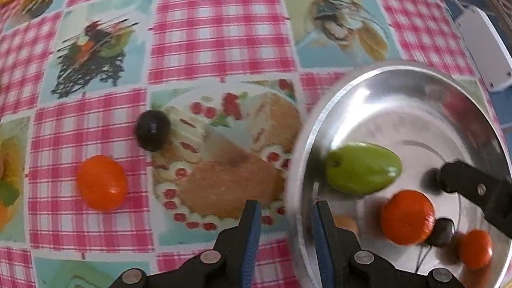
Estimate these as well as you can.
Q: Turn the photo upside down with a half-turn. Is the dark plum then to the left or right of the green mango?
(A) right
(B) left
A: (A)
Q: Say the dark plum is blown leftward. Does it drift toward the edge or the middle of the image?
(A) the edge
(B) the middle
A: (A)
